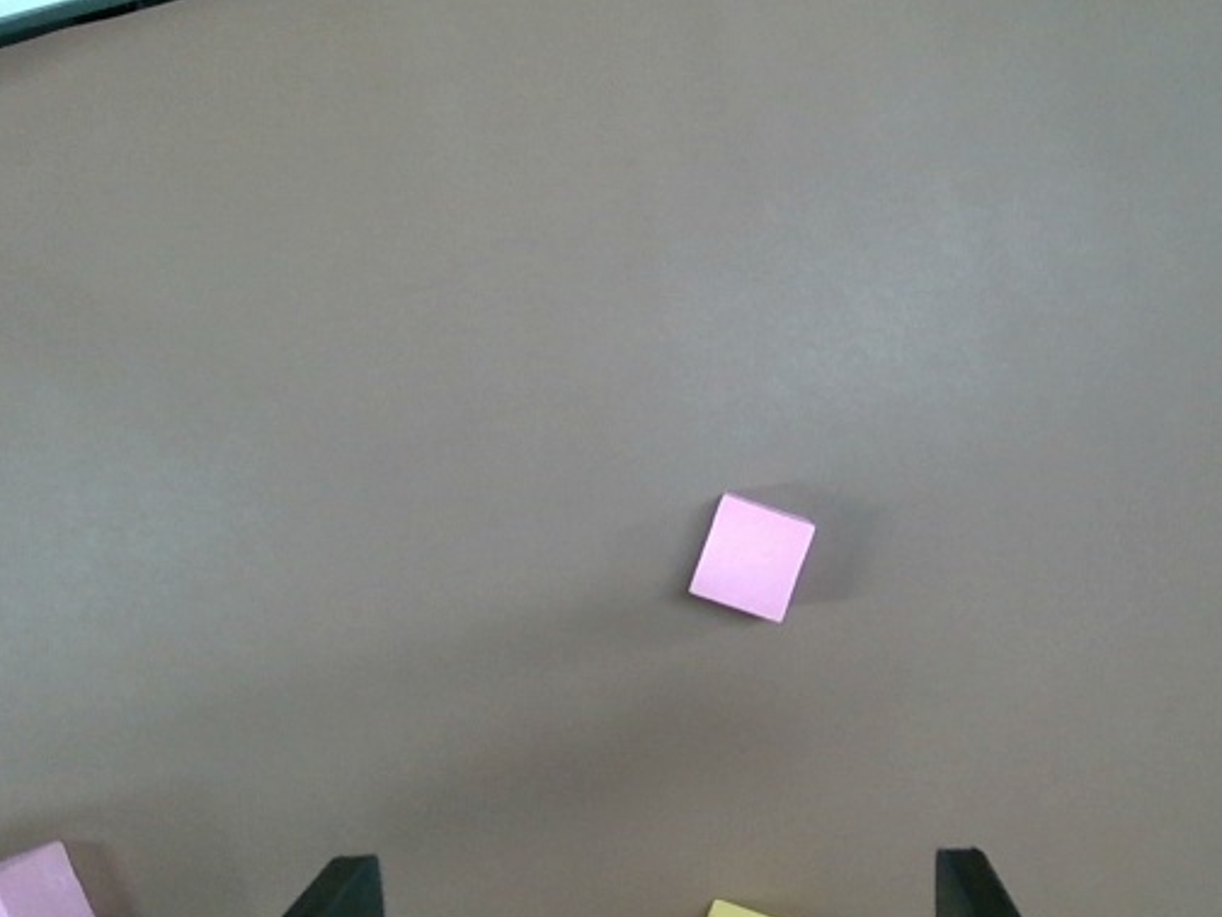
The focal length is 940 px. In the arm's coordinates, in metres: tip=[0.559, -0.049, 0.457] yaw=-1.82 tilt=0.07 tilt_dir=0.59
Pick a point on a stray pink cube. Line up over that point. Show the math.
Stray pink cube: pixel (755, 559)
Going straight down, the gripper lands at: (732, 576)
Error right in the image ≈ 0.014 m
Error up in the image ≈ 0.010 m
Image right, in the arm's axes = (cos(yaw), sin(yaw)) = (cos(-1.82), sin(-1.82)) = (-0.247, -0.969)
Image up, in the arm's axes = (-sin(yaw), cos(yaw)) = (0.969, -0.247)
Move = error right · image right + error up · image up = 0.014 · (-0.247, -0.969) + 0.010 · (0.969, -0.247) = (0.006, -0.016) m
Target = tip + move = (0.559, -0.049) + (0.006, -0.016) = (0.565, -0.065) m
Length of the move = √(0.006² + (-0.016)²) = 0.017 m
Lined up before the move (within 0.02 m)? 0.017 < 0.02, so yes
